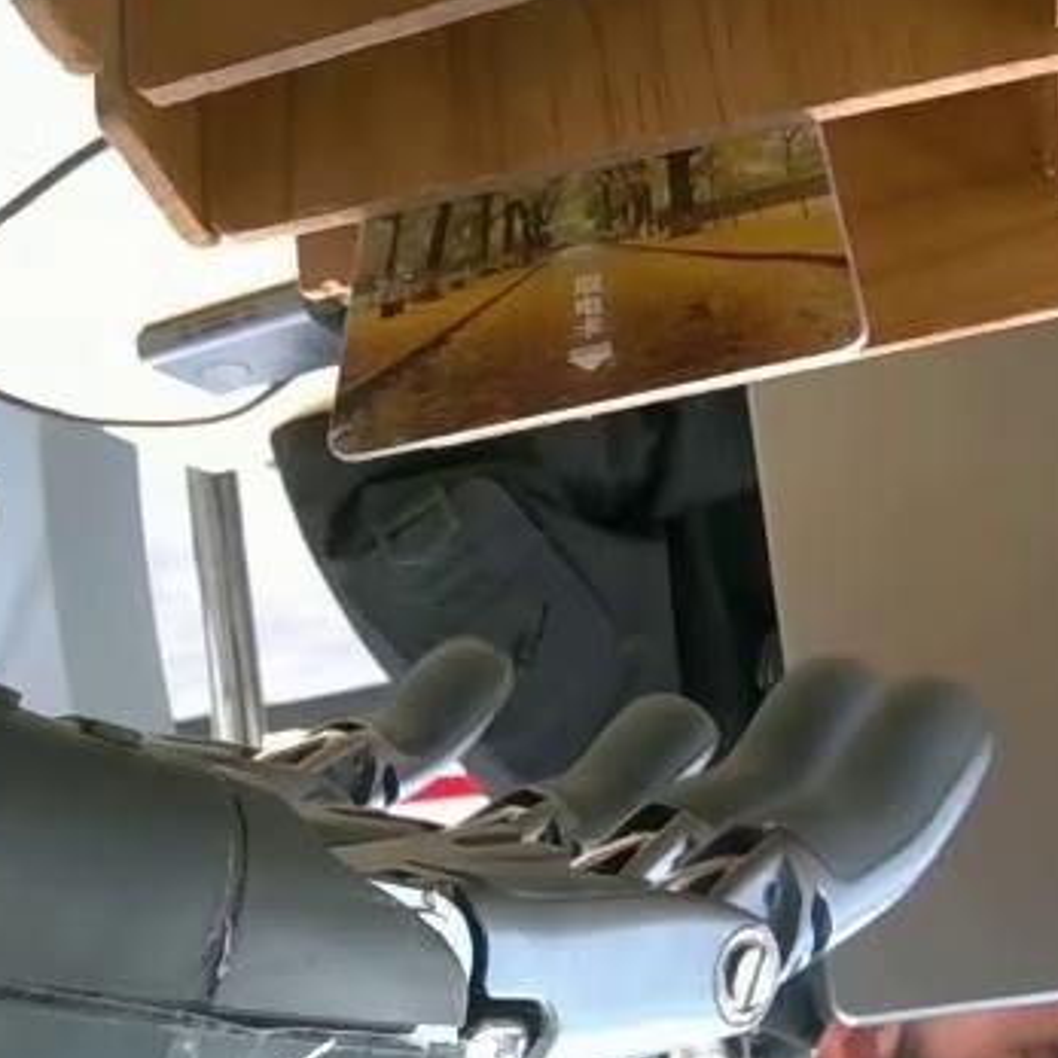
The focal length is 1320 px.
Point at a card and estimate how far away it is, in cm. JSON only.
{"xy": [586, 291], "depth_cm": 13.6}
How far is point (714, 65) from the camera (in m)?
0.145
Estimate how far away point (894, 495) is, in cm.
31.2
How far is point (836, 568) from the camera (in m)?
0.306
